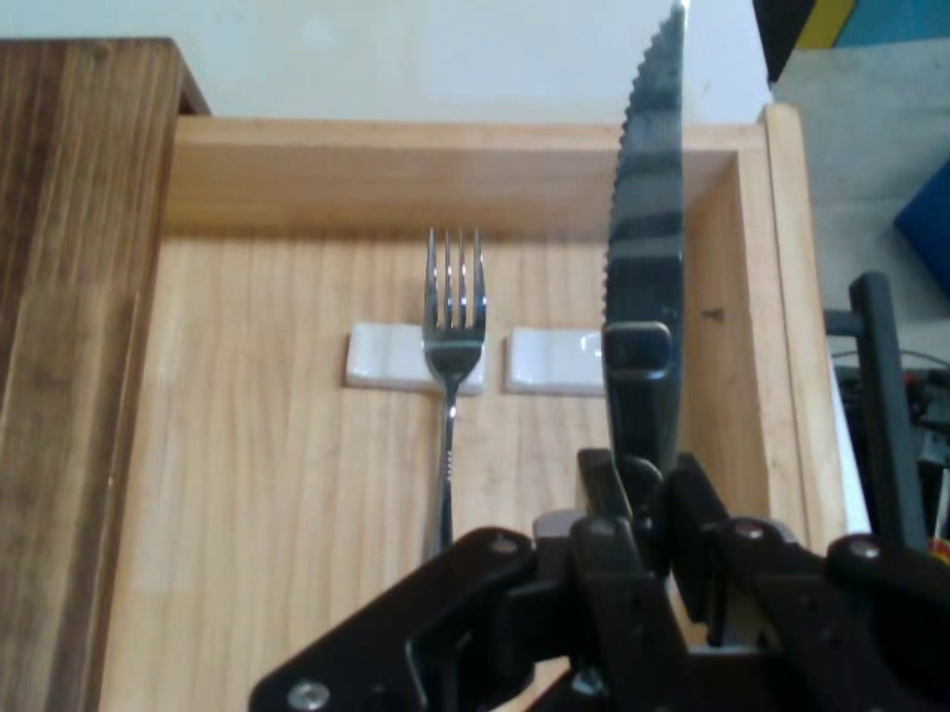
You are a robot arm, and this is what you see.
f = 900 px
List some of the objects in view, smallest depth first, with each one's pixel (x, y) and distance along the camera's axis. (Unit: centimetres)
silver fork: [453, 344]; 46.3 cm
wooden drawer box: [201, 485]; 46.3 cm

